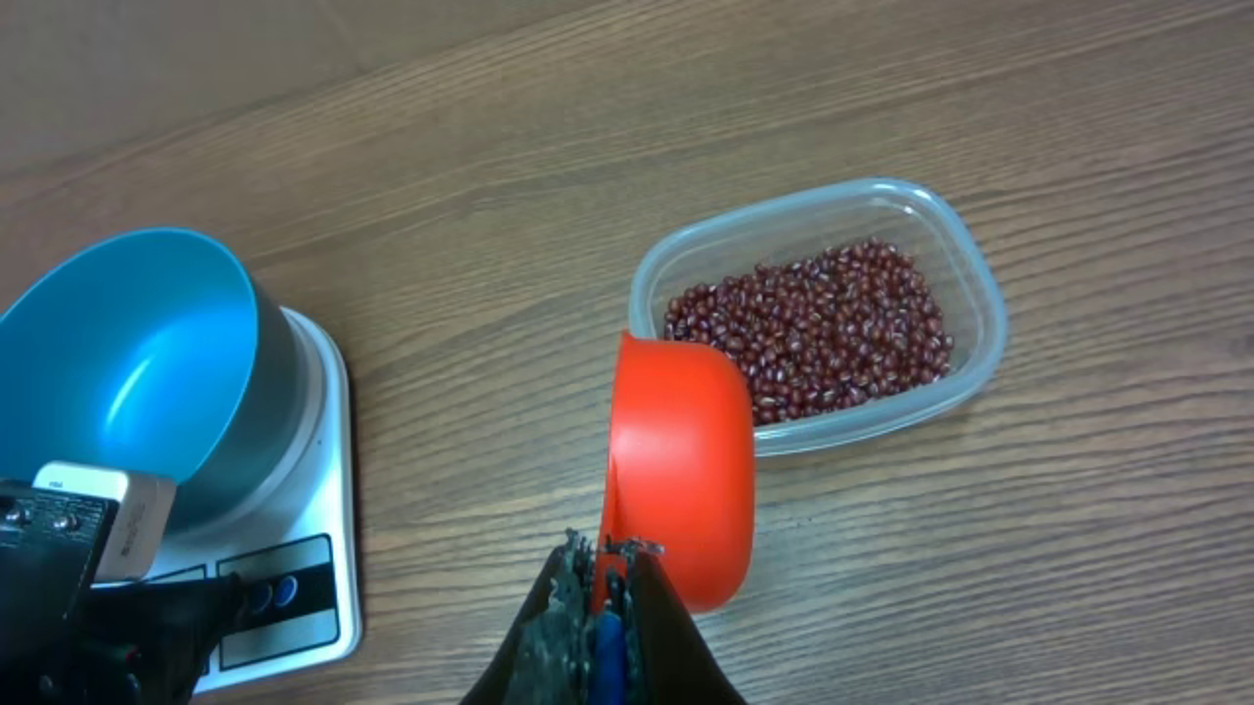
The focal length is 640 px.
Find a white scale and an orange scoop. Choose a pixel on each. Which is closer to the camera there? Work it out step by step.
White scale: at (281, 539), depth ≈ 34.1 cm
Orange scoop: at (680, 420), depth ≈ 12.2 cm
Depths: 12.2 < 34.1
Closer to the camera: orange scoop
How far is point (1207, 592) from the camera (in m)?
0.278
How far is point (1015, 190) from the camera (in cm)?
37.1
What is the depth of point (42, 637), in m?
0.220
